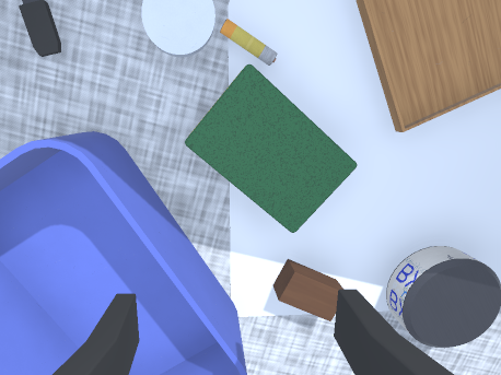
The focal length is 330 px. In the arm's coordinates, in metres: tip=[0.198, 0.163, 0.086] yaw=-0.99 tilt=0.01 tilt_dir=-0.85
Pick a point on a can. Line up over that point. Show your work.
Can: at (443, 296)
Going straight down, the gripper lands at: (221, 209)
Error right in the image ≈ 0.181 m
Error up in the image ≈ -0.066 m
Image right, in the arm's axes = (cos(yaw), sin(yaw)) = (cos(-0.99), sin(-0.99)) = (0.549, -0.836)
Image up, in the arm's axes = (-sin(yaw), cos(yaw)) = (0.836, 0.549)
Move = error right * image right + error up * image up = 0.181 * (0.549, -0.836) + (-0.066) * (0.836, 0.549) = (0.044, -0.188) m
Goal = tip + move = (0.198, 0.163) + (0.044, -0.188) = (0.242, -0.025) m
Distance to move = sqrt(0.044^2 + (-0.188)^2) = 0.193 m
Lined up before moving (within 0.02 m)? 0.193 >= 0.02, so no
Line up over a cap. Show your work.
Cap: at (178, 20)
Going straight down, the gripper lands at: (221, 209)
Error right in the image ≈ -0.030 m
Error up in the image ≈ 0.142 m
Image right, in the arm's axes = (cos(yaw), sin(yaw)) = (cos(-0.99), sin(-0.99)) = (0.549, -0.836)
Image up, in the arm's axes = (-sin(yaw), cos(yaw)) = (0.836, 0.549)
Move = error right * image right + error up * image up = -0.030 * (0.549, -0.836) + 0.142 * (0.836, 0.549) = (0.102, 0.103) m
Goal = tip + move = (0.198, 0.163) + (0.102, 0.103) = (0.300, 0.266) m
Distance to move = sqrt(0.102^2 + 0.103^2) = 0.145 m
Lined up before moving (within 0.02 m)? 0.145 >= 0.02, so no
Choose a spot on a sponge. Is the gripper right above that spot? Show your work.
Sponge: at (270, 150)
Going straight down, the gripper lands at: (221, 209)
Error right in the image ≈ 0.033 m
Error up in the image ≈ 0.055 m
Image right, in the arm's axes = (cos(yaw), sin(yaw)) = (cos(-0.99), sin(-0.99)) = (0.549, -0.836)
Image up, in the arm's axes = (-sin(yaw), cos(yaw)) = (0.836, 0.549)
Move = error right * image right + error up * image up = 0.033 * (0.549, -0.836) + 0.055 * (0.836, 0.549) = (0.064, 0.003) m
Goal = tip + move = (0.198, 0.163) + (0.064, 0.003) = (0.262, 0.166) m
Distance to move = sqrt(0.064^2 + 0.003^2) = 0.064 m
Lined up (within 0.02 m)? 0.064 >= 0.02, so no
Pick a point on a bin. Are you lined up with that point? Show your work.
Bin: at (70, 268)
Going straight down, the gripper lands at: (221, 209)
Error right in the image ≈ -0.130 m
Error up in the image ≈ -0.050 m
Image right, in the arm's axes = (cos(yaw), sin(yaw)) = (cos(-0.99), sin(-0.99)) = (0.549, -0.836)
Image up, in the arm's axes = (-sin(yaw), cos(yaw)) = (0.836, 0.549)
Move = error right * image right + error up * image up = -0.130 * (0.549, -0.836) + (-0.050) * (0.836, 0.549) = (-0.113, 0.081) m
Goal = tip + move = (0.198, 0.163) + (-0.113, 0.081) = (0.085, 0.244) m
Distance to move = sqrt((-0.113)^2 + 0.081^2) = 0.139 m
Lined up (within 0.02 m)? 0.139 >= 0.02, so no
